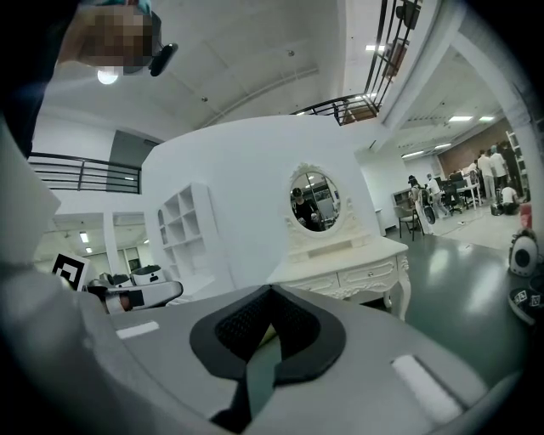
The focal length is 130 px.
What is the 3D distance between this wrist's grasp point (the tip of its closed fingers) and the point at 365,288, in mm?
890

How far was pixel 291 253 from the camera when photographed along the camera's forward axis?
1.081 metres

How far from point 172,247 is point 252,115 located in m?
4.986

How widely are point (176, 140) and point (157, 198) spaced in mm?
1056

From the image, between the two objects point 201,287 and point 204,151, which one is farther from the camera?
point 204,151

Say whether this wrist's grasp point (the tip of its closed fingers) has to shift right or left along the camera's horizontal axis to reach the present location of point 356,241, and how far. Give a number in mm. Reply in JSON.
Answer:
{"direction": "right", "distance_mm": 668}

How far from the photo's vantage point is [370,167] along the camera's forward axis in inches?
116.49

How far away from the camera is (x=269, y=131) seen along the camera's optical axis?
122.3 cm

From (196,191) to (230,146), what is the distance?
66.3cm

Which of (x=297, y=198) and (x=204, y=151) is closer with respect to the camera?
(x=297, y=198)

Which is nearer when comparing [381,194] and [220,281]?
[220,281]

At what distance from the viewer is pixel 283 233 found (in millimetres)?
1211

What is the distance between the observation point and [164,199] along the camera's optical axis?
172.4cm

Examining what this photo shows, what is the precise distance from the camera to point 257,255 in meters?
1.306

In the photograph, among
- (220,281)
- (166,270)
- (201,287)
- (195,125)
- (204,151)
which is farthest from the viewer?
(195,125)

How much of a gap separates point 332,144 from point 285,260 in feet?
3.913

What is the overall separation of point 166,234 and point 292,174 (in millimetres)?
1759

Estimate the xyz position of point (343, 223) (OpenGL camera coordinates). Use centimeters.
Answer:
(61.3, -2.2, -103.2)

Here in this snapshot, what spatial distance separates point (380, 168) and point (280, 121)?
343.4 centimetres

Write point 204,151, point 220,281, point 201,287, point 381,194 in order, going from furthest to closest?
point 381,194, point 204,151, point 220,281, point 201,287

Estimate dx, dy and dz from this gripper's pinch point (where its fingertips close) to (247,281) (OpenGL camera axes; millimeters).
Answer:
(-276, -627, -1250)

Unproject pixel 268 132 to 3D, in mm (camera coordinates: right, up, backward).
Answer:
(-51, 952, -1224)

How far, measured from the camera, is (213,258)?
1.284m

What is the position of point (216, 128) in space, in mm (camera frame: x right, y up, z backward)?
(-768, 1258, -1442)

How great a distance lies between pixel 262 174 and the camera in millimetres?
1255

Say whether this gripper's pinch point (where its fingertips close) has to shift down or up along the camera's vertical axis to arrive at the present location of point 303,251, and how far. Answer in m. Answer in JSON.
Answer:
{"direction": "down", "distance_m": 0.203}

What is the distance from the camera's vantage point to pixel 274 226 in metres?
1.235
